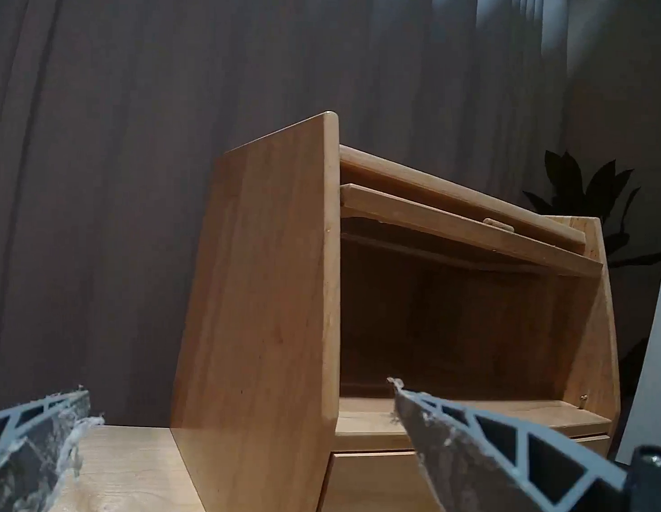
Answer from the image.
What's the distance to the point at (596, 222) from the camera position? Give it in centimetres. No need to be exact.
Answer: 54 centimetres
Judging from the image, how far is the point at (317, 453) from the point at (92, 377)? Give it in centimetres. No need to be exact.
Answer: 89 centimetres
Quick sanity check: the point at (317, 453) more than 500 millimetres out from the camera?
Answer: nope
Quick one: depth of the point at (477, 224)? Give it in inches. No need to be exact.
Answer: 16 inches
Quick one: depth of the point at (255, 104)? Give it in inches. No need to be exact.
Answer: 46 inches
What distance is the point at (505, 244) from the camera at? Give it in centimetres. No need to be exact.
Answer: 43 centimetres
